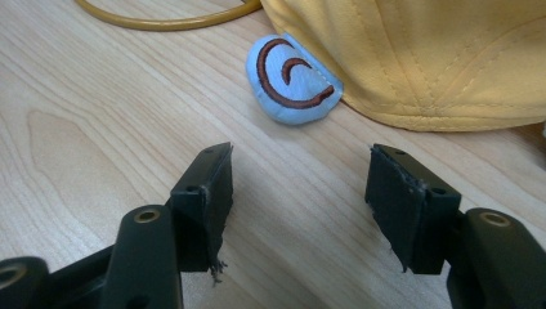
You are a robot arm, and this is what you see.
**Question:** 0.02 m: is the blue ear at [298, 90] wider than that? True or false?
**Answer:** True

